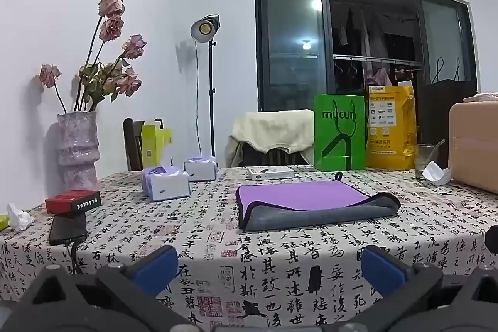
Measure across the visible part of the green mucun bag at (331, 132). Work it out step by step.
Real span ≈ 18.5 cm
Endpoints: (314, 132), (365, 132)
Span in pixels = 365 - 314 = 51 px
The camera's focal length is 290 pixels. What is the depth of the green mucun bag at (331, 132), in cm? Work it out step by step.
Depth = focal length × real span / span in pixels = 290 × 18.5 / 51 = 105.2 cm
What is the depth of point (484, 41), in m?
2.299
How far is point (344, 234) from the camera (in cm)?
42.8
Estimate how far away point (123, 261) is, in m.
0.359
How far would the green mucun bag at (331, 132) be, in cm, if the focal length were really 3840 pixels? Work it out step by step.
Depth = focal length × real span / span in pixels = 3840 × 18.5 / 51 = 1392.9 cm
